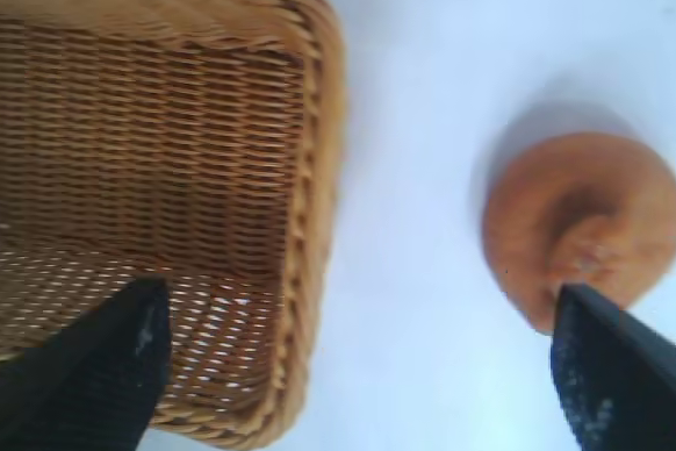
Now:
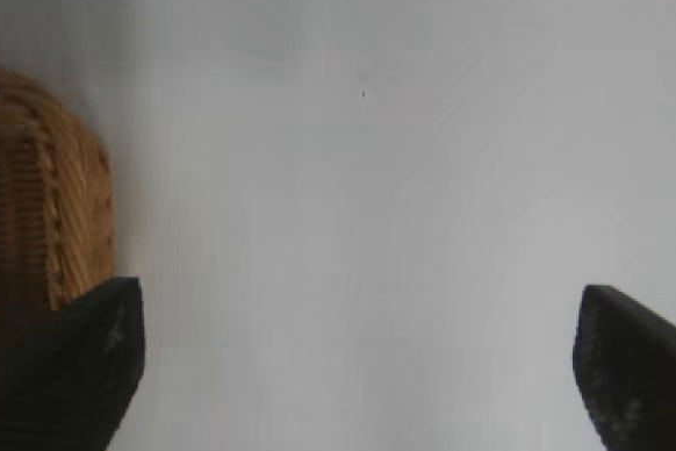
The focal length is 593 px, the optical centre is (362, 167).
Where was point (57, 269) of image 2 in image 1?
[304, 206]
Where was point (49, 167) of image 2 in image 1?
[311, 90]
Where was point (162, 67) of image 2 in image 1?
out of view
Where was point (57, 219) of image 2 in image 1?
[311, 152]
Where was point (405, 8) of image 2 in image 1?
out of view
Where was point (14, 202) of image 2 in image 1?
[246, 117]
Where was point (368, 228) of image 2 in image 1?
hidden
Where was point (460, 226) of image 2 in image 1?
out of view
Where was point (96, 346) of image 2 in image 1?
on the gripper
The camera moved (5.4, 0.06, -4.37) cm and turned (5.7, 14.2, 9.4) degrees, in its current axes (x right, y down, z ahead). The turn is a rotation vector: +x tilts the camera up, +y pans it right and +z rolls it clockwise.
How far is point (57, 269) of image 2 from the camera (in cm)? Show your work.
Match in image 1: (304, 206)
Lens distortion: small
Without the rotation = (304, 206) rotated by (-5.7, -14.2, -9.4) degrees = (160, 292)
Shift in x = 160 - 57 = 103 px
Pixels from centre = 160 - 362 = -202 px
Depth = (focal length * move right - pixels from centre * move ahead) / shift = (593 * 5.4 - (-202) * (-4.37)) / 103 = (3202.2 - 882.74) / 103 = 2319.46 / 103 = 22.5 cm
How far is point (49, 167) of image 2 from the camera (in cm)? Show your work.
Match in image 1: (311, 90)
Lens distortion: small
Without the rotation = (311, 90) rotated by (-5.7, -14.2, -9.4) degrees = (150, 169)
Shift in x = 150 - 49 = 101 px
Pixels from centre = 150 - 362 = -212 px
Depth = (focal length * move right - pixels from centre * move ahead) / shift = (593 * 5.4 - (-212) * (-4.37)) / 101 = (3202.2 - 926.44) / 101 = 2275.76 / 101 = 22.5 cm
